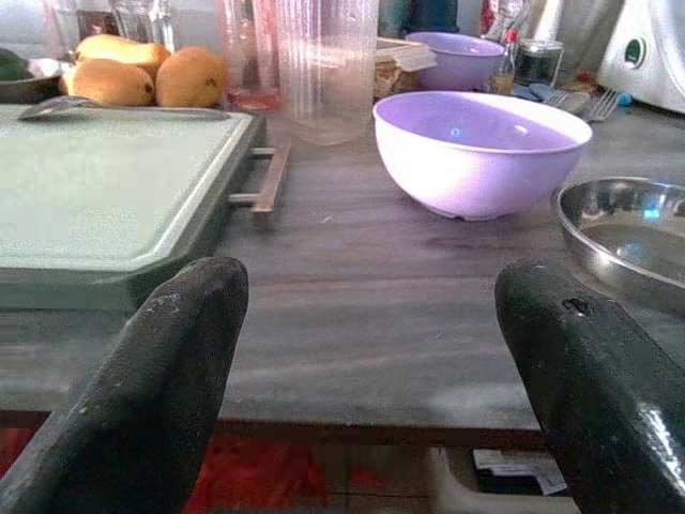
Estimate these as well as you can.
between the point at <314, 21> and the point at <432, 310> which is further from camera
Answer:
the point at <314, 21>
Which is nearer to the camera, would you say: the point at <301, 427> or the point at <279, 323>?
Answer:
the point at <301, 427>
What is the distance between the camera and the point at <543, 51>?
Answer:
~602mm
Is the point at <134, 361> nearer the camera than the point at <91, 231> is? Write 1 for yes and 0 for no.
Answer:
1
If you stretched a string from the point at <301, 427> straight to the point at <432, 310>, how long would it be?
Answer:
~83mm
